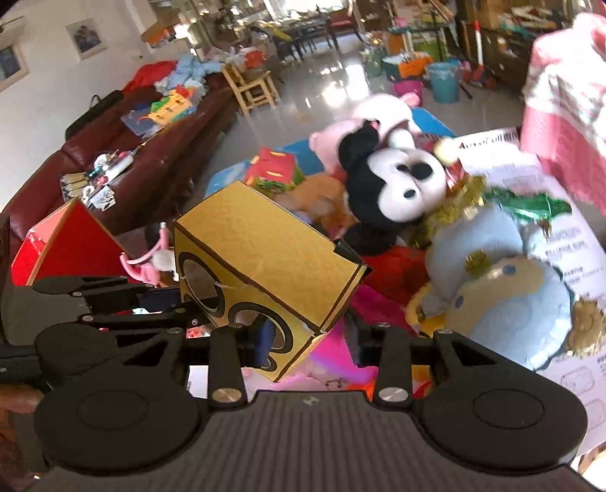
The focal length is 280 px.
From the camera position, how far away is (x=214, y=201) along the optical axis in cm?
14.9

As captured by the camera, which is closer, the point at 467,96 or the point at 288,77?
the point at 467,96

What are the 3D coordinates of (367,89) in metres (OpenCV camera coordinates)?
(0.489, -1.354, 2.150)

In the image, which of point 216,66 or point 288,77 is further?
point 288,77

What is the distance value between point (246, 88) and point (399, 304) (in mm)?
2683

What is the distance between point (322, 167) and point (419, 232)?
1.078ft

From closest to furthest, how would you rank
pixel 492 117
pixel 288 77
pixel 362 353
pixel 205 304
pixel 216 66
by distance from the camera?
pixel 362 353, pixel 205 304, pixel 492 117, pixel 216 66, pixel 288 77

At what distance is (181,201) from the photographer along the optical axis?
5.390 ft

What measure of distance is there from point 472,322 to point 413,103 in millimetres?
444

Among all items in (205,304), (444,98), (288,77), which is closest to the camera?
(205,304)

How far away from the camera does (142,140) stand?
1.782 meters

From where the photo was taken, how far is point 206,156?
1977 millimetres

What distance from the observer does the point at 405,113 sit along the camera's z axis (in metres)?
0.439

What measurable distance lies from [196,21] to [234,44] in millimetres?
900

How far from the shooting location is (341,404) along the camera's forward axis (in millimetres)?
55

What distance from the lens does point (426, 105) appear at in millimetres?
1606

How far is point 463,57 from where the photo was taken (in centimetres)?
181.3

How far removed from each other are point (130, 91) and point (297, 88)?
176.8cm

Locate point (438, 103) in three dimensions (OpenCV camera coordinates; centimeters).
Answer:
(85.4, -96.0, 159.0)

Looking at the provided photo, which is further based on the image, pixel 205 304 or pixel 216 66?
pixel 216 66

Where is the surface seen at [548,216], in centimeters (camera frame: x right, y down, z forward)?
(33.0, -4.1, 29.0)

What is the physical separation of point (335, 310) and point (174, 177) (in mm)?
1712

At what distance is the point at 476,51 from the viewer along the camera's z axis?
150.1 centimetres
